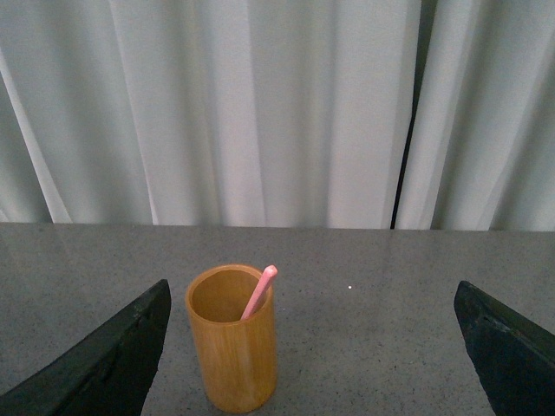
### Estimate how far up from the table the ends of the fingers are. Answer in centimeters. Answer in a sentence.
I'd estimate 27.7 cm.

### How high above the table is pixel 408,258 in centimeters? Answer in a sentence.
Its height is 0.0 cm.

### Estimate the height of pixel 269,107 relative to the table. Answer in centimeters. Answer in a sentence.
Its height is 22.5 cm.

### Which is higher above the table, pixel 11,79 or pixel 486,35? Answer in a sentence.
It's pixel 486,35.

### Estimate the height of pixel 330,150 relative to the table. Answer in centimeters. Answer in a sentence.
Its height is 15.0 cm.

